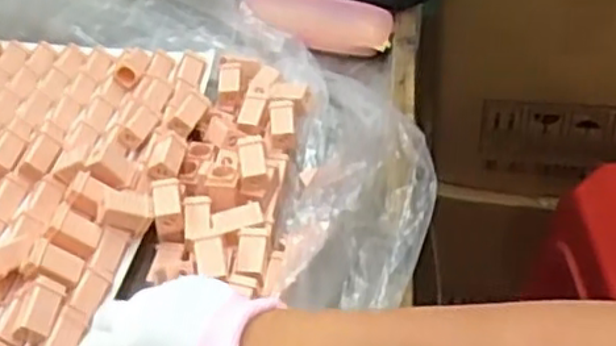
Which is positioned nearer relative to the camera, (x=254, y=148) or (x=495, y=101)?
(x=254, y=148)

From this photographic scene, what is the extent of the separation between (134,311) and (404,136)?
251 millimetres

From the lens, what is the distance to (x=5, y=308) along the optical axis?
50.9 centimetres

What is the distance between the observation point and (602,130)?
3.210ft

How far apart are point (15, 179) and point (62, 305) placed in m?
0.139

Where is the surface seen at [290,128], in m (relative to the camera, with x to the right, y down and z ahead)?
(-0.015, -0.035, 0.630)

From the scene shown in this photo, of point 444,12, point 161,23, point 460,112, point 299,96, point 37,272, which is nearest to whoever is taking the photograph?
point 37,272

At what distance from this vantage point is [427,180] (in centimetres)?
55.7

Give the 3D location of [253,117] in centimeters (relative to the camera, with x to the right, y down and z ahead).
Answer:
(-4.5, -4.5, 64.5)

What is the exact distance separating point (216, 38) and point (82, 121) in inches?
6.59

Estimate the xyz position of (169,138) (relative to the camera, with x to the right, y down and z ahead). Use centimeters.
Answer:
(-10.6, -2.6, 60.1)

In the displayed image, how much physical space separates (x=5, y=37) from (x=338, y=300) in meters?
0.435

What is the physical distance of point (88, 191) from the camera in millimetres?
553

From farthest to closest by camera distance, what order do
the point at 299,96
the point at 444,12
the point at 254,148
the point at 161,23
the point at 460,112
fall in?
the point at 460,112
the point at 444,12
the point at 161,23
the point at 299,96
the point at 254,148

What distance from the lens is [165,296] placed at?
1.510 feet

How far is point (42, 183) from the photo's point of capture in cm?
57.8

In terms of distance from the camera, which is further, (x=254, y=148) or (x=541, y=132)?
(x=541, y=132)

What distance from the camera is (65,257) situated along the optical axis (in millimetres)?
517

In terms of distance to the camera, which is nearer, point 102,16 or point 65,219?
point 65,219

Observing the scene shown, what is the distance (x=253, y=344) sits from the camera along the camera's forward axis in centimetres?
40.8

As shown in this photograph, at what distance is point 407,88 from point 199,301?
315 millimetres

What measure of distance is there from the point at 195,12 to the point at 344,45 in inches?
5.78

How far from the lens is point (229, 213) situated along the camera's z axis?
1.826ft
